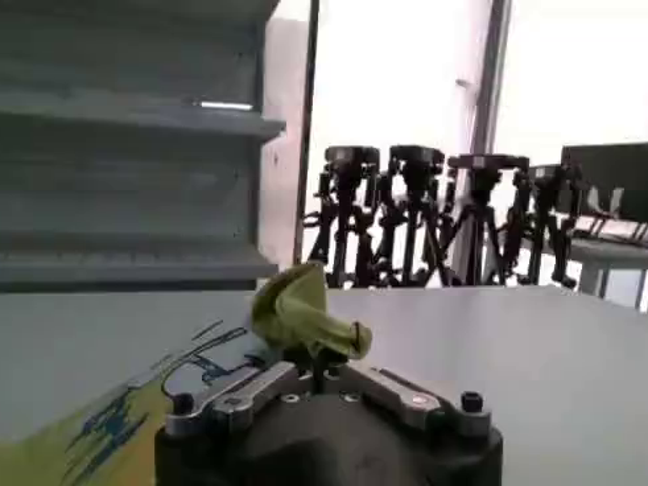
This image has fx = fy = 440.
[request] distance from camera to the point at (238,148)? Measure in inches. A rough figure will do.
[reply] 55
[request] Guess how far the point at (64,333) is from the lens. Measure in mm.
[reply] 436
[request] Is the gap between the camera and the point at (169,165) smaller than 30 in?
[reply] no
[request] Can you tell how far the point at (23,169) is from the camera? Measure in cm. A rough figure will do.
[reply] 117
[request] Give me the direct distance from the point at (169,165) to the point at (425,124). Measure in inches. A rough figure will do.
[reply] 44
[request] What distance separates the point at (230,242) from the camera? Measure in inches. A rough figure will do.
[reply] 54
